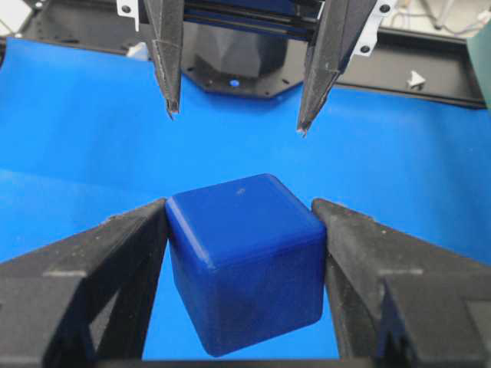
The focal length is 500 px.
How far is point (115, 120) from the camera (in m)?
0.477
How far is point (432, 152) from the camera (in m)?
0.510
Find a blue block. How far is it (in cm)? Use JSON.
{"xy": [248, 245], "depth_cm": 12.6}
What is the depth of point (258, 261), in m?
0.126
